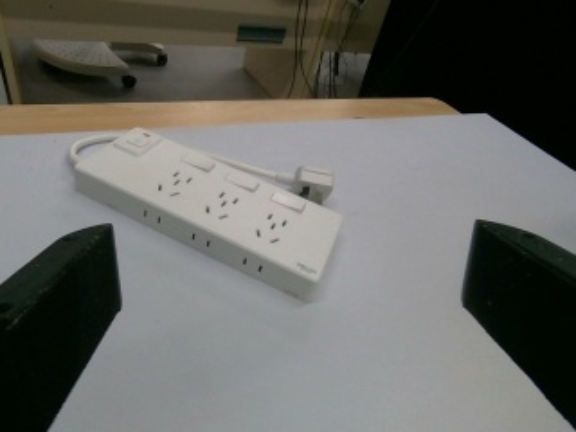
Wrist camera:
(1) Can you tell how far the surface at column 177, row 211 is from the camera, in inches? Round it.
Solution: roughly 12 in
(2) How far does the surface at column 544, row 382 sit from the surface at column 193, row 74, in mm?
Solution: roughly 2194 mm
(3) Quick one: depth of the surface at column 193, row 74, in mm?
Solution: roughly 2049 mm
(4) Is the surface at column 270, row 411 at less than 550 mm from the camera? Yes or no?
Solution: yes
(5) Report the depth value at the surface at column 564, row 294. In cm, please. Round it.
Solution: roughly 7 cm
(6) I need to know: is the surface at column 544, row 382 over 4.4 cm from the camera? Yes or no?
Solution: yes
